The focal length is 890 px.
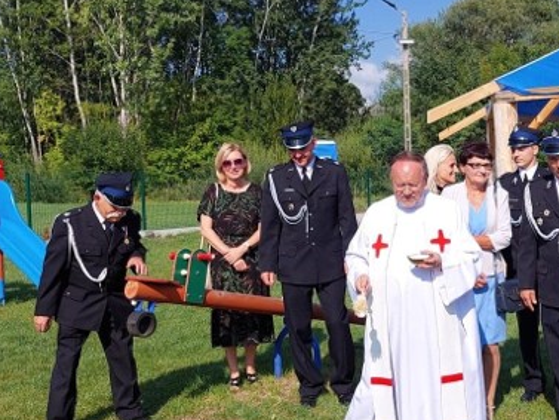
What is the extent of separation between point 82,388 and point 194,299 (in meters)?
1.64

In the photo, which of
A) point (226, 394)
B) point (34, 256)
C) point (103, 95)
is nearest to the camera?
point (226, 394)

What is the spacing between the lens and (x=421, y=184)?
4566 mm

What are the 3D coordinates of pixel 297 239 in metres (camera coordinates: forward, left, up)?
(6.14, -0.13, -0.20)

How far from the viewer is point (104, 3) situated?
3819 cm

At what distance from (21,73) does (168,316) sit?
35840 mm

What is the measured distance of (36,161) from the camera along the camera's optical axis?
1749 inches

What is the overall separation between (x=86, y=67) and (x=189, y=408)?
38.1 metres

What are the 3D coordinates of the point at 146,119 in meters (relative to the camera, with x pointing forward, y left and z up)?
(38.93, 5.54, 3.83)

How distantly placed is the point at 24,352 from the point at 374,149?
93.7 feet

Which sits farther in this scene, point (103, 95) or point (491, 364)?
point (103, 95)

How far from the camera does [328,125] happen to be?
4510 cm

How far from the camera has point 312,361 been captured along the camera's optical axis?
6.29 metres

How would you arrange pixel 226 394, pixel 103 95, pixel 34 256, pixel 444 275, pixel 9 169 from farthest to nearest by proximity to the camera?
pixel 103 95 → pixel 9 169 → pixel 34 256 → pixel 226 394 → pixel 444 275

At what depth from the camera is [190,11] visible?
40.1 meters

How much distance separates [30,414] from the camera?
6449 millimetres

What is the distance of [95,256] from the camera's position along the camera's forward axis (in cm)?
566

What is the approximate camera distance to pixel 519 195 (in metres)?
5.61

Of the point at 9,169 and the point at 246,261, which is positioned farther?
the point at 9,169

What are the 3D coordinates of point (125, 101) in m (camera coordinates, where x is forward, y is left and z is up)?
(38.66, 6.35, 4.53)

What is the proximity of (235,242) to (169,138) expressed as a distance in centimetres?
3330

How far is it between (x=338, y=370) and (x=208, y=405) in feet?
3.19

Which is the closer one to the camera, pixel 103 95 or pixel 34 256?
pixel 34 256
